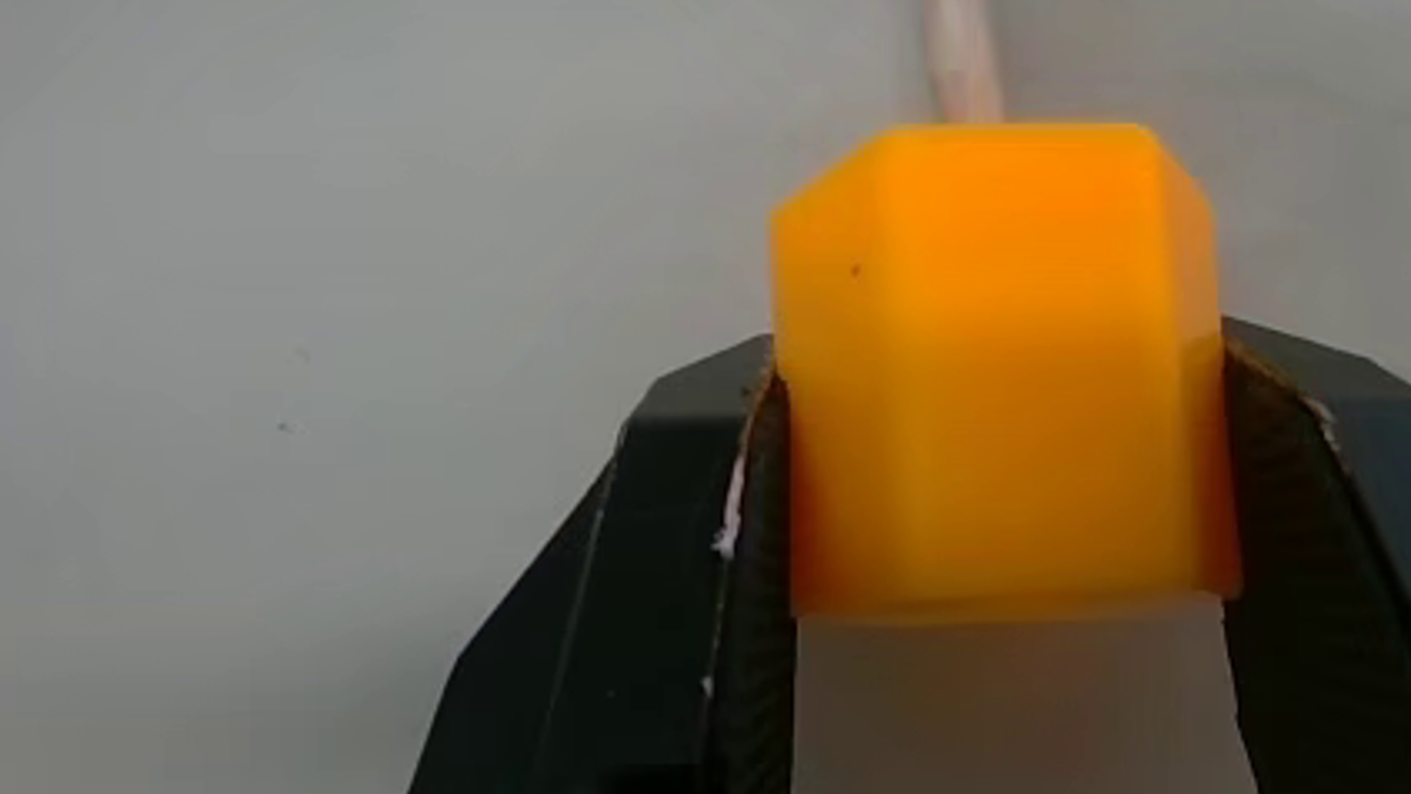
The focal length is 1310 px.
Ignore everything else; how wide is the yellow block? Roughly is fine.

about 0.03 m

